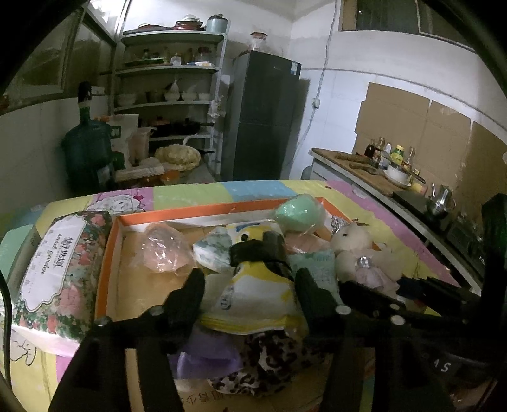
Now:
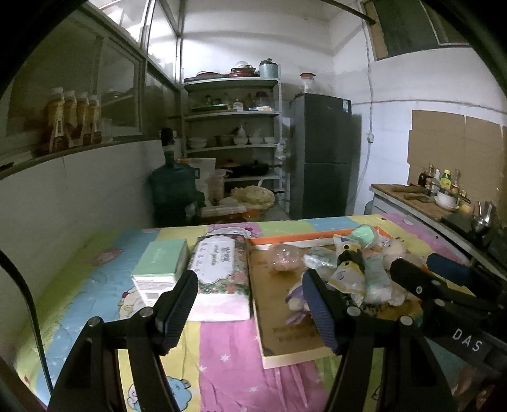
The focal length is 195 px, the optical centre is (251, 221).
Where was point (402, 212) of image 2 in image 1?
[346, 181]
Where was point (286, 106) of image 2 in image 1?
[228, 64]
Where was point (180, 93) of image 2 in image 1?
[116, 46]
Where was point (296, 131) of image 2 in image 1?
[235, 89]
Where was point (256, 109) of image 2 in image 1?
[194, 64]
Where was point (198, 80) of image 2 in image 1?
[138, 32]
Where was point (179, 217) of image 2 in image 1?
[93, 182]
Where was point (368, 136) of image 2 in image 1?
[313, 101]
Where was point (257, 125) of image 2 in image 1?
[192, 81]
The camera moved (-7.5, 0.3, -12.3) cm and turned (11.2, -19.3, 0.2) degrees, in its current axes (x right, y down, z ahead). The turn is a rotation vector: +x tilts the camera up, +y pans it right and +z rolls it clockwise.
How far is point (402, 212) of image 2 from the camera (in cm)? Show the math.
In image 1: (346, 181)
Lens distortion: too large to triangulate
Depth ≈ 83.1 cm
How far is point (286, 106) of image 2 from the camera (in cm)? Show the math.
In image 1: (228, 64)
Lens distortion: too large to triangulate
Depth ≈ 196.0 cm
